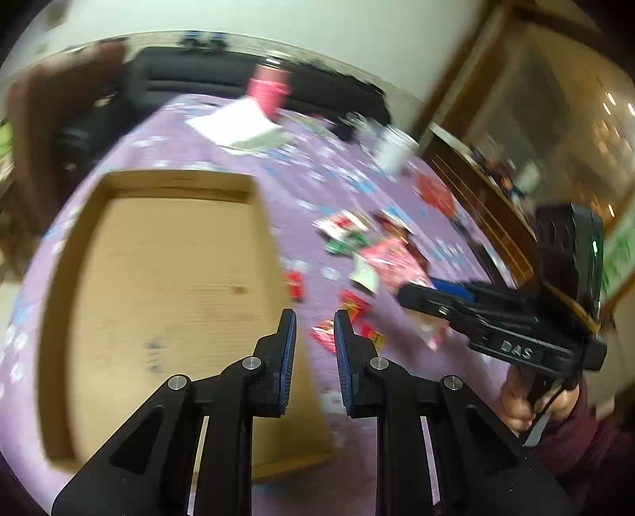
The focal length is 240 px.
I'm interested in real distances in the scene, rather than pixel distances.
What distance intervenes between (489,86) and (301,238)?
186.2 centimetres

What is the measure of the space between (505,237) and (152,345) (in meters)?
1.304

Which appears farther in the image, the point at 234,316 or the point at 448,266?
the point at 448,266

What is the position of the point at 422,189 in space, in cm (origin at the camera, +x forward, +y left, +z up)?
(58.6, -28.5, 18.4)

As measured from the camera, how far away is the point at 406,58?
131.2cm

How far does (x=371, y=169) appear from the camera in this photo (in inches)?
21.98

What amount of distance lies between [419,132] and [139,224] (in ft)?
6.317

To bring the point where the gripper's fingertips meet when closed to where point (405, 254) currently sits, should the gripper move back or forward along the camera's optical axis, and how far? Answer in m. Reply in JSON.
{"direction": "forward", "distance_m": 0.053}

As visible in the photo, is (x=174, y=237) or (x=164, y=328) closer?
(x=164, y=328)

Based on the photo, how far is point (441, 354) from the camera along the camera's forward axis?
0.867 feet

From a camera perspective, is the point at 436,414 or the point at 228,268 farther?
the point at 228,268

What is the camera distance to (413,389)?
0.063m

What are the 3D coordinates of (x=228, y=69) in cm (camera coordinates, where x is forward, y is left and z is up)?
(105.0, 51.0, 111.9)

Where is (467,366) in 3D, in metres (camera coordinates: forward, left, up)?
(0.263, -0.208, -0.147)

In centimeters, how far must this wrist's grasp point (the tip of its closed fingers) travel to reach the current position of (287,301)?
7.3

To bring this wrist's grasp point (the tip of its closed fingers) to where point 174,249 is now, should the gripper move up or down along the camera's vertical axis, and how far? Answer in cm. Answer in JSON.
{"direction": "up", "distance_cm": 4.5}

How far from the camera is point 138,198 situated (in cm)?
24.1

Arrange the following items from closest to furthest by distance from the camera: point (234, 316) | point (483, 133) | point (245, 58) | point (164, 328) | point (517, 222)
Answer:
point (164, 328)
point (234, 316)
point (517, 222)
point (245, 58)
point (483, 133)

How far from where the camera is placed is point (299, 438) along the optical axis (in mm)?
151

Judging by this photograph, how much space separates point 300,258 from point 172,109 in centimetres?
49.9

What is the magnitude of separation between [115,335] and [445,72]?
209.5cm

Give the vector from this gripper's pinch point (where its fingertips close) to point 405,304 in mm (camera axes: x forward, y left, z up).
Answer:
(36, -66, 2)

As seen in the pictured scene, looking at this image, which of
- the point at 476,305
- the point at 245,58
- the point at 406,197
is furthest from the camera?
the point at 245,58

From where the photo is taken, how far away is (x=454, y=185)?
1217 mm

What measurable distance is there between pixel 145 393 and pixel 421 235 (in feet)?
1.461

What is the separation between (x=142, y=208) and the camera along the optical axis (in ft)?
0.771

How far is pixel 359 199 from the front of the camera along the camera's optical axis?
426 millimetres
